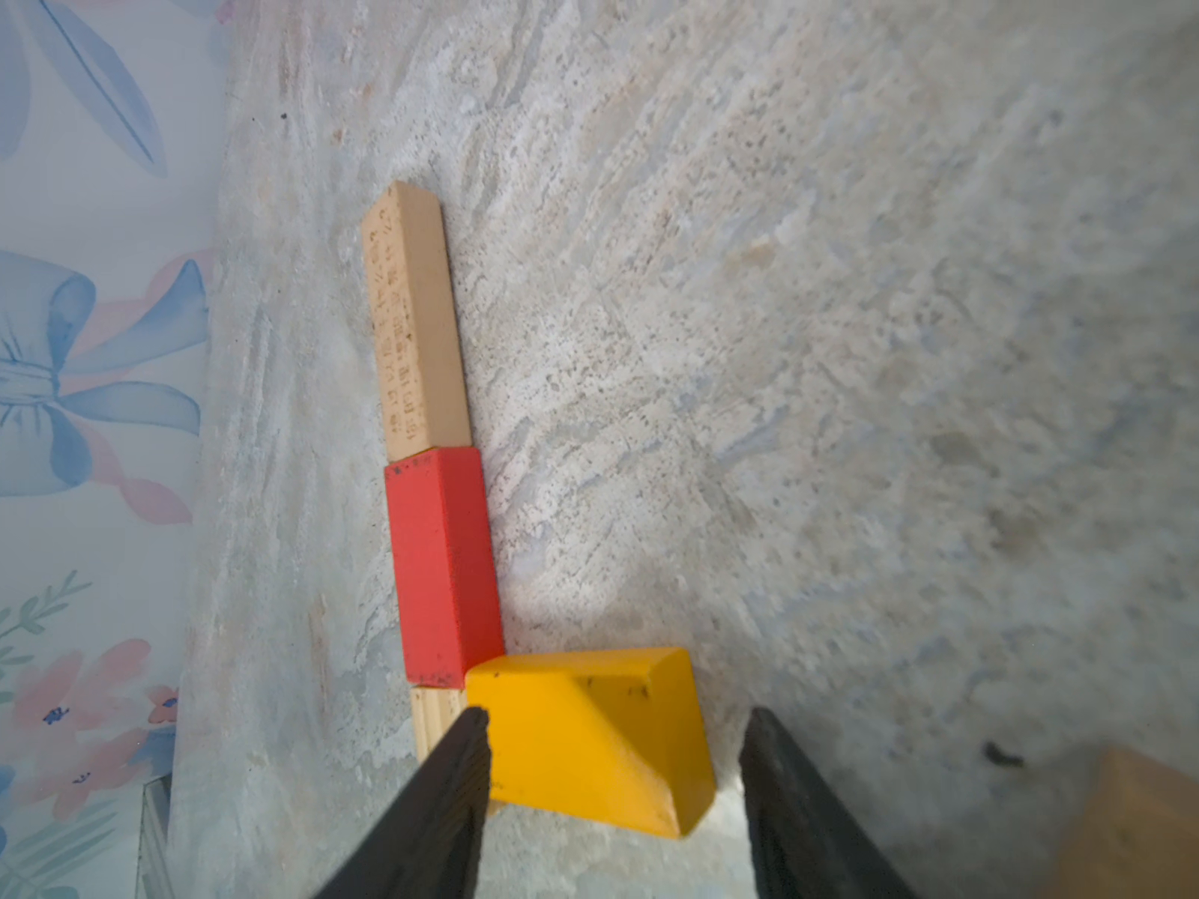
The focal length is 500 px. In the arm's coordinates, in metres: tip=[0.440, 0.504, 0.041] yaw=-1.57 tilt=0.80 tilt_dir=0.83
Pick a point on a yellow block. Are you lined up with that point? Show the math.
Yellow block: pixel (594, 730)
Going straight down, the gripper lands at: (630, 732)
Error right in the image: about -0.010 m
Error up in the image: about -0.003 m
Image right, in the arm's axes = (cos(yaw), sin(yaw)) = (cos(-1.57), sin(-1.57)) = (0.001, -1.000)
Image up, in the arm's axes = (-sin(yaw), cos(yaw)) = (1.000, 0.001)
Move = error right * image right + error up * image up = -0.010 * (0.001, -1.000) + (-0.003) * (1.000, 0.001) = (-0.003, 0.010) m
New position = tip + move = (0.440, 0.504) + (-0.003, 0.010) = (0.437, 0.514) m
Length of the move = sqrt((-0.003)^2 + 0.010^2) = 0.010 m
Lined up (within 0.02 m)? 0.010 < 0.02, so yes
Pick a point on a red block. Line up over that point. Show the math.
Red block: pixel (443, 567)
Going straight down, the gripper lands at: (630, 732)
Error right in the image: about -0.061 m
Error up in the image: about 0.022 m
Image right, in the arm's axes = (cos(yaw), sin(yaw)) = (cos(-1.57), sin(-1.57)) = (0.001, -1.000)
Image up, in the arm's axes = (-sin(yaw), cos(yaw)) = (1.000, 0.001)
Move = error right * image right + error up * image up = -0.061 * (0.001, -1.000) + 0.022 * (1.000, 0.001) = (0.022, 0.061) m
New position = tip + move = (0.440, 0.504) + (0.022, 0.061) = (0.462, 0.565) m
Length of the move = sqrt(0.022^2 + 0.061^2) = 0.065 m
Lined up before moving (within 0.02 m)? 0.065 >= 0.02, so no
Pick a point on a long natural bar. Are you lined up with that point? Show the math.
Long natural bar: pixel (416, 319)
Going straight down, the gripper lands at: (630, 732)
Error right in the image: about -0.073 m
Error up in the image: about 0.086 m
Image right, in the arm's axes = (cos(yaw), sin(yaw)) = (cos(-1.57), sin(-1.57)) = (0.001, -1.000)
Image up, in the arm's axes = (-sin(yaw), cos(yaw)) = (1.000, 0.001)
Move = error right * image right + error up * image up = -0.073 * (0.001, -1.000) + 0.086 * (1.000, 0.001) = (0.086, 0.073) m
New position = tip + move = (0.440, 0.504) + (0.086, 0.073) = (0.526, 0.577) m
Length of the move = sqrt(0.086^2 + 0.073^2) = 0.113 m
Lined up (within 0.02 m)? 0.113 >= 0.02, so no
